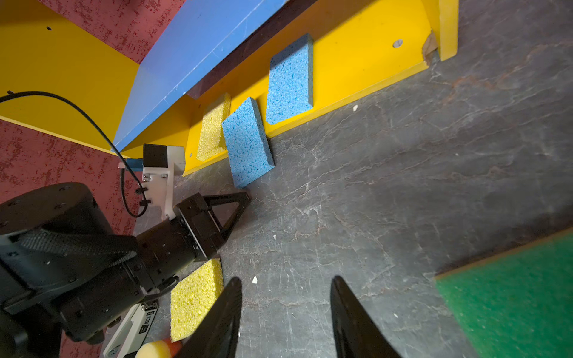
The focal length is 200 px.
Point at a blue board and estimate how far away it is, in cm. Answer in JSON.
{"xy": [209, 26], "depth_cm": 21.4}
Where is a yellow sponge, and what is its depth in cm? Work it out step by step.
Pixel: (195, 292)
Opposite edges: (170, 328), (219, 259)
Size in pixels = √((219 - 170)² + (328 - 259)²) = 85 px
Physical size ≈ 13.4 cm
Distance = focal length × physical size / size in pixels = 200 × 13.4 / 85 = 31.5 cm
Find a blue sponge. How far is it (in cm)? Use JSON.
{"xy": [289, 100], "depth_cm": 28.4}
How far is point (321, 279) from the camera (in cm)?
21.1
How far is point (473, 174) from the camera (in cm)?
16.0
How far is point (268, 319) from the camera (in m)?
0.237
